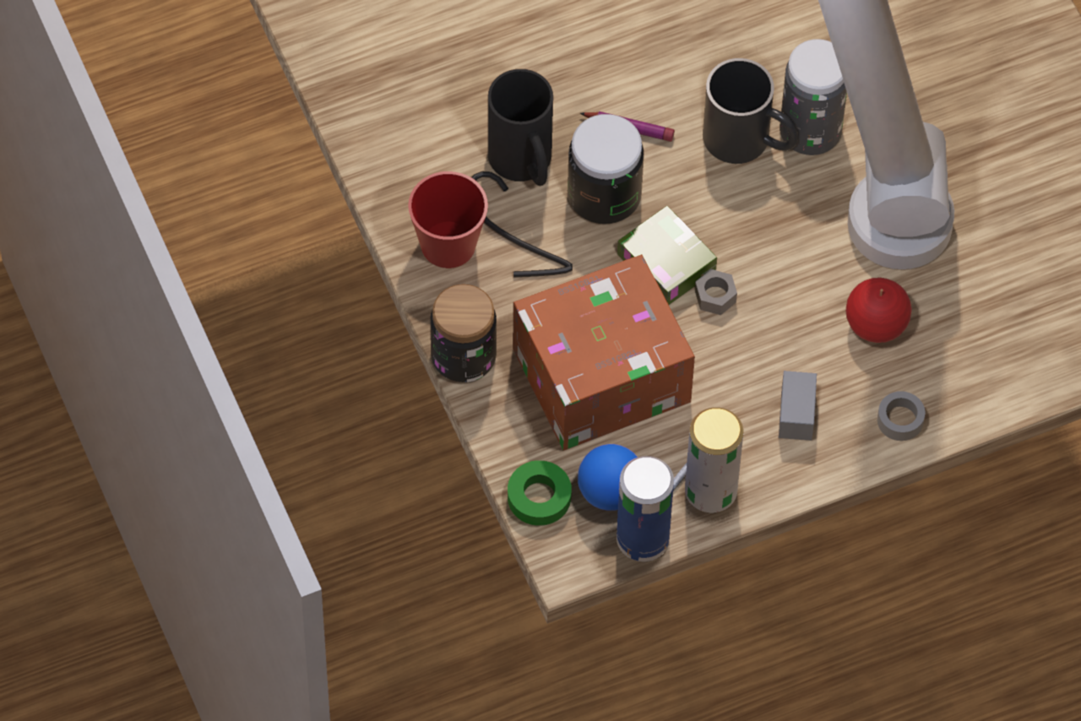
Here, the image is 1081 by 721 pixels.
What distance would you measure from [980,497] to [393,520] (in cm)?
71.0

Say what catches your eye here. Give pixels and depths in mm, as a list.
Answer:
- mug (741, 112): 4939 mm
- cup (448, 217): 4865 mm

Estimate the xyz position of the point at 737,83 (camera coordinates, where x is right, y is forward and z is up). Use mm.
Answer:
(206, 4900, 290)

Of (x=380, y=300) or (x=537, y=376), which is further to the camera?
(x=380, y=300)

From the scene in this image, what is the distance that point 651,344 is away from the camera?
4695 millimetres

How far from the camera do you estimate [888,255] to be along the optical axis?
4829mm

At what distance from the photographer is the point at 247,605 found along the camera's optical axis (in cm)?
476.6

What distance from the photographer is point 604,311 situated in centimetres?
471.3

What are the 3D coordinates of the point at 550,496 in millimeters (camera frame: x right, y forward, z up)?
(10, 4722, -137)

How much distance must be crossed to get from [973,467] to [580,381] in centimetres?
114.7

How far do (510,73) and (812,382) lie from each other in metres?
0.448

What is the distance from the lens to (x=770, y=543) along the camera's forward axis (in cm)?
565.4

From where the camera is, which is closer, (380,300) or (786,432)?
(786,432)

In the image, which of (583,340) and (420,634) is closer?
(583,340)

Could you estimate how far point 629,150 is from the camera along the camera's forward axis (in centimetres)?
479.8

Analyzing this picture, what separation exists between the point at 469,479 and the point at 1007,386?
1069 millimetres

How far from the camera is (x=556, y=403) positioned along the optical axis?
15.408 ft

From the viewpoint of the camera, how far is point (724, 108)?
493.9 centimetres
